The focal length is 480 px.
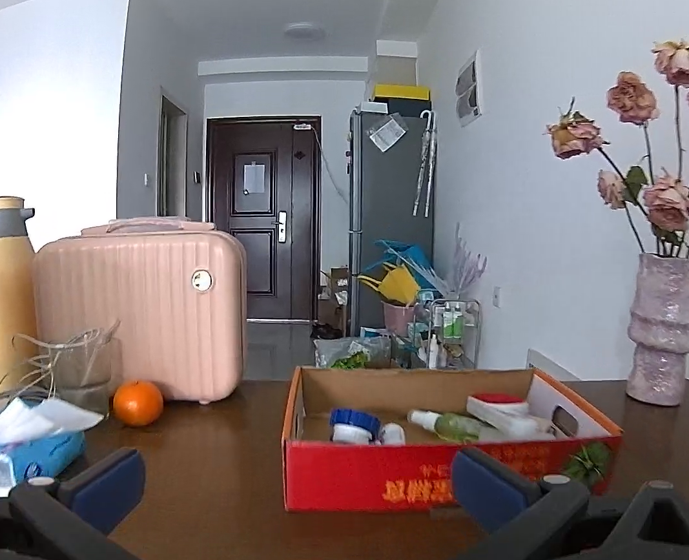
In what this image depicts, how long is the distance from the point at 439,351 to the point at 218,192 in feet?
11.157

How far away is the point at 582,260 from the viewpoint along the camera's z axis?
1366mm

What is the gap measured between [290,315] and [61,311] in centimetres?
448.3

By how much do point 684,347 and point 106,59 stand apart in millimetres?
3165

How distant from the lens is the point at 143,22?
283.2 cm

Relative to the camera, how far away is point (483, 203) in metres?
2.287

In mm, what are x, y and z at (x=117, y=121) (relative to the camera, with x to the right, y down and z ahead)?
(-1347, -1000, 2610)

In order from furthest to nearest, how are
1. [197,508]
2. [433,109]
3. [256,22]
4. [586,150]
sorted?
[256,22], [433,109], [586,150], [197,508]

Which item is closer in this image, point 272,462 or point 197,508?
point 197,508

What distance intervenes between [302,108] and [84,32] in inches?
102.16

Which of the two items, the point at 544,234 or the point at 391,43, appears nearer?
the point at 544,234

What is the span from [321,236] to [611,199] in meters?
4.325

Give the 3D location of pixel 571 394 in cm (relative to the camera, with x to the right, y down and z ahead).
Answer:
(27.3, 12.8, 52.1)

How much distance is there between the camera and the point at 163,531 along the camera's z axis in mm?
346

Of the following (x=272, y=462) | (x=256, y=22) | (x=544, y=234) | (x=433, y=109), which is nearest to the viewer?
(x=272, y=462)

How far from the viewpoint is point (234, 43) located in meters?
4.030

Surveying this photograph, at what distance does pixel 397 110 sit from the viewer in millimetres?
3294

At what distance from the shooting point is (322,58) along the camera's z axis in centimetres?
448.1

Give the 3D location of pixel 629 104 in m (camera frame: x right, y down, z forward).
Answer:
(0.390, -0.248, 0.547)

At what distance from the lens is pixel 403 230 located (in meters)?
3.293

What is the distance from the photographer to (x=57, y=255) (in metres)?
0.583

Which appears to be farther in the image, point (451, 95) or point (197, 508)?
point (451, 95)

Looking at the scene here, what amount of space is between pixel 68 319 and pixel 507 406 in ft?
1.899
